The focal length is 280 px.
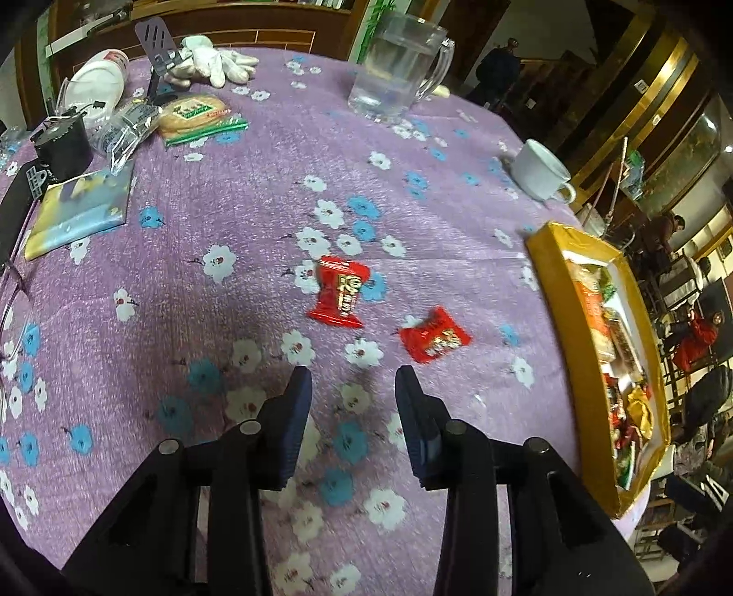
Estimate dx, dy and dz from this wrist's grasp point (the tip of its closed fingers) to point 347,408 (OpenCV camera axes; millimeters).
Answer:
(-2, 23, 14)

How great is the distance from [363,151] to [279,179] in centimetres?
10.2

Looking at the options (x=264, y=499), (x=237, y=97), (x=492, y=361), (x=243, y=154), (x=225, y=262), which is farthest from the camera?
(x=237, y=97)

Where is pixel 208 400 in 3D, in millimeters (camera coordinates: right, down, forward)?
(-72, 50, 122)

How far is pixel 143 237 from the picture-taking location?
147mm

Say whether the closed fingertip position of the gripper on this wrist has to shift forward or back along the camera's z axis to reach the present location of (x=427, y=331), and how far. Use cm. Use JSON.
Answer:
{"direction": "forward", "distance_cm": 3.6}

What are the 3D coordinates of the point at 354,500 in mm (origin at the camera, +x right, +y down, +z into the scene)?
(1, 104, 120)

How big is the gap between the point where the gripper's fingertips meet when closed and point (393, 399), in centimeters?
3.9

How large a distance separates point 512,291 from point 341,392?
18.1 cm

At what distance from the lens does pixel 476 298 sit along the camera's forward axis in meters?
0.208

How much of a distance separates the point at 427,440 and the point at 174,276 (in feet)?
0.511

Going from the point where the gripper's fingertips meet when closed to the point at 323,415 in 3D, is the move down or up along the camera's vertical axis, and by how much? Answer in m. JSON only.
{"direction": "down", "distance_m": 0.025}

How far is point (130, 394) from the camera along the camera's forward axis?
10.9 cm

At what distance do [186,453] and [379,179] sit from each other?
0.245 metres

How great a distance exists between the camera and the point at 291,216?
0.622ft

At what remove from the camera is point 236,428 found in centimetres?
8.0

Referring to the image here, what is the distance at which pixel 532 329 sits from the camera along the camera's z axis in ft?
0.703

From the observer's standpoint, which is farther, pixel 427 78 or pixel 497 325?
pixel 427 78

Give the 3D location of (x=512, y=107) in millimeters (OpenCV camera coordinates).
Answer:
(1854, -2230, 2302)

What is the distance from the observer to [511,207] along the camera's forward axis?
0.981ft

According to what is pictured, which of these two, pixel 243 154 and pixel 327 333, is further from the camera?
pixel 243 154

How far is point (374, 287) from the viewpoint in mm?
183

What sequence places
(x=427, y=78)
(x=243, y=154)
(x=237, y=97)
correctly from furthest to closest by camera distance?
1. (x=427, y=78)
2. (x=237, y=97)
3. (x=243, y=154)

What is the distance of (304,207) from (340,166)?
67 mm

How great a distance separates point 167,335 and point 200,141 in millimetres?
184

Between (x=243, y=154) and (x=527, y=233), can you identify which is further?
(x=527, y=233)

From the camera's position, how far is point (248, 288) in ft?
0.512
